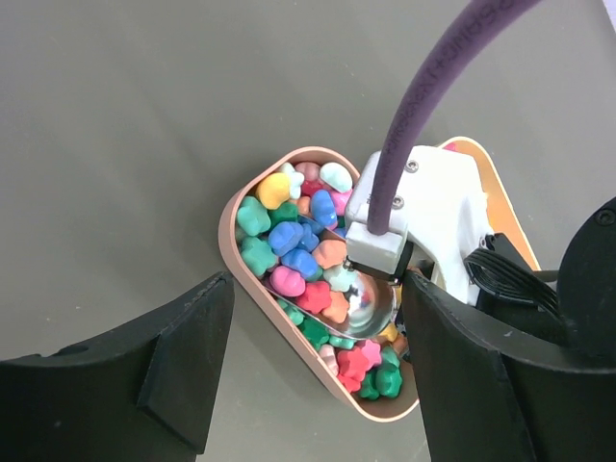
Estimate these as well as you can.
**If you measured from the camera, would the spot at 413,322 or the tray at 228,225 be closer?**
the spot at 413,322

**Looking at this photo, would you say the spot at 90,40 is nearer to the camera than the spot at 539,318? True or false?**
false

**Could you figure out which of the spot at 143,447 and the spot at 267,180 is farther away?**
the spot at 267,180

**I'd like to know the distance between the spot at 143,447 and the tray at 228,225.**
15.3cm

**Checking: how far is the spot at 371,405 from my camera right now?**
26.5cm

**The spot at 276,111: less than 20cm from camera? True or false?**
false

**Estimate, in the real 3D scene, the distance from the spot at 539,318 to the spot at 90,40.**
28.0cm

